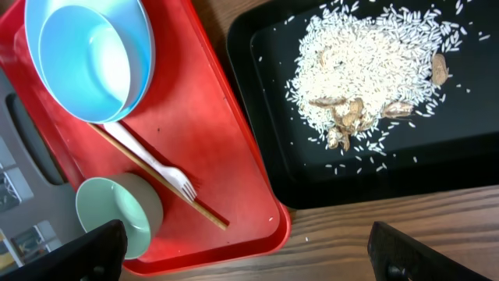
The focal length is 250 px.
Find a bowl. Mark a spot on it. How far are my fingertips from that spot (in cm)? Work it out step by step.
Where the fingertips would meet: pixel (246, 232), depth ≈ 9.5 cm
Bowl: pixel (115, 197), depth ≈ 36.9 cm
Ahead = object depth - fingertip depth = 36.9 - 9.5 = 27.4 cm
Right of the fingertips ≈ -19.4 cm
Down from the fingertips ≈ 5.0 cm
Distance = √(ahead² + right² + down²) = √(27.4² + (-19.4)² + 5.0²) = 33.9 cm
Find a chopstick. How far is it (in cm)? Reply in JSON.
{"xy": [103, 133], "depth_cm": 34.1}
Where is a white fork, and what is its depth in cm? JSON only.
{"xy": [172, 174], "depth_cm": 32.3}
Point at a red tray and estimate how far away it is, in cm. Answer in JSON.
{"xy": [185, 121], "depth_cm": 30.1}
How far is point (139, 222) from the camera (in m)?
0.37
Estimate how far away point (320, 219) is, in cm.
28.6
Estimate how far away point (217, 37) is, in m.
0.26
